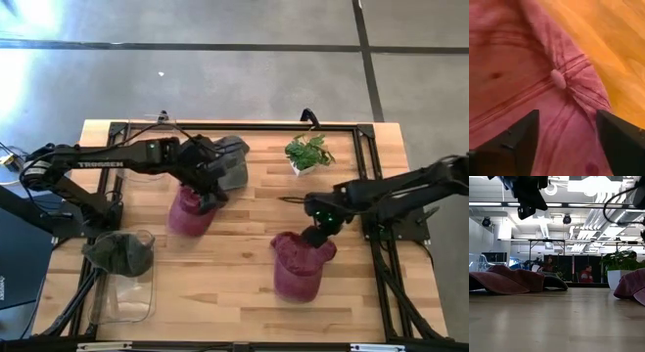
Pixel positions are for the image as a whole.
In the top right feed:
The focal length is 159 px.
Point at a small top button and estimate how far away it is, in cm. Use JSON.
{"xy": [558, 78], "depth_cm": 13.5}
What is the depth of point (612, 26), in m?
0.124
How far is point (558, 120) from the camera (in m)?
0.153
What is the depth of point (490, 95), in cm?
17.4
